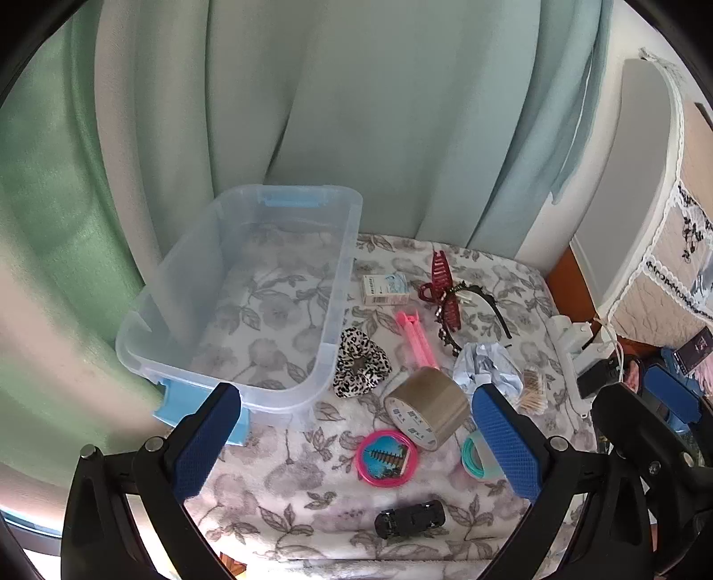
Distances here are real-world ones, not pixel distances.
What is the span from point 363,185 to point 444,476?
0.413 m

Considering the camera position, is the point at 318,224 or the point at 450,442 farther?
the point at 318,224

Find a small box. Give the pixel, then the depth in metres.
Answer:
(383,290), 0.416 metres

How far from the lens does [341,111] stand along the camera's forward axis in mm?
291

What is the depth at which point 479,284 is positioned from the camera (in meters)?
0.464

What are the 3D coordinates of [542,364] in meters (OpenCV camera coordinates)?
(0.303, 0.093, 0.360)

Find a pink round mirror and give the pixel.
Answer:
(387, 457)

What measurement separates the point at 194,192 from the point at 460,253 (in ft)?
1.533

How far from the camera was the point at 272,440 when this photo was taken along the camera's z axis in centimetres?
28.0

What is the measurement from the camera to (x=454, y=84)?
23.8cm

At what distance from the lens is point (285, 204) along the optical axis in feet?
1.124

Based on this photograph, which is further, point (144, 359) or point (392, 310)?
point (392, 310)

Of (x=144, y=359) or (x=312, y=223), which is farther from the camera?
(x=312, y=223)

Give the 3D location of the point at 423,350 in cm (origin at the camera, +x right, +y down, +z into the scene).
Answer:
(9.1, 5.8, 35.3)

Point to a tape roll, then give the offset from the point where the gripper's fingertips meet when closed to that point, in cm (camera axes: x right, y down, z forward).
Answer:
(430, 408), offset (7.3, 6.3, 11.3)

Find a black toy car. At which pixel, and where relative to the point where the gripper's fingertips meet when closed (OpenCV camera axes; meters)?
(410, 520), offset (0.057, 0.183, 0.082)

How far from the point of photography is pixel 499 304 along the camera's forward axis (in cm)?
43.7

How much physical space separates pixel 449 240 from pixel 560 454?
43.8cm

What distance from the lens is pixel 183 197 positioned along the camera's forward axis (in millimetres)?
307

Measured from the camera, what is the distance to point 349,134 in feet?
1.049

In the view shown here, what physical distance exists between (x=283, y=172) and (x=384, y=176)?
0.541 ft

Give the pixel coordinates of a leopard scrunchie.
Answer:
(361,364)

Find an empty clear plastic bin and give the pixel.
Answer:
(178, 339)
